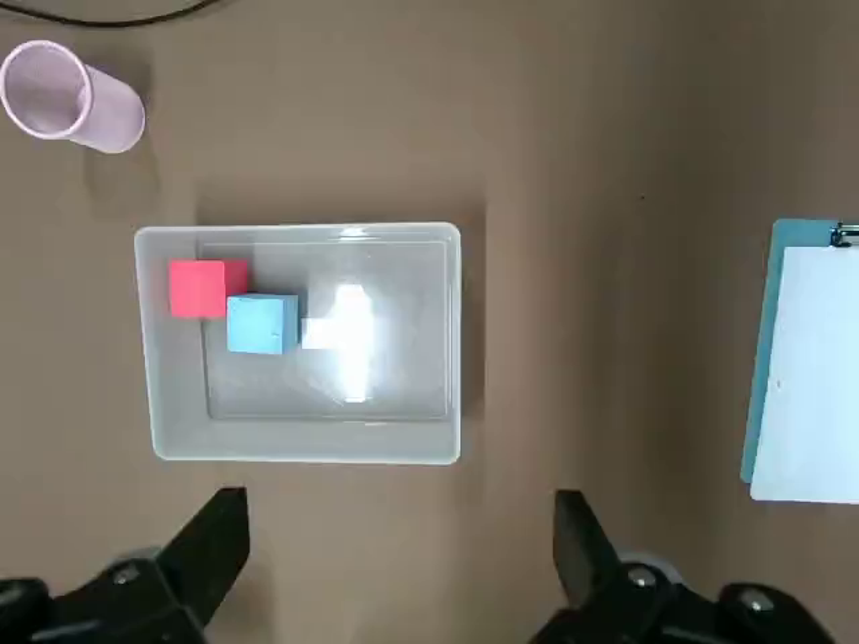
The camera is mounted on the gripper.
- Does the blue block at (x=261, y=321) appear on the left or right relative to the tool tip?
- left
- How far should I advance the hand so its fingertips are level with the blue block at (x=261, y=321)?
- approx. 0.402 meters
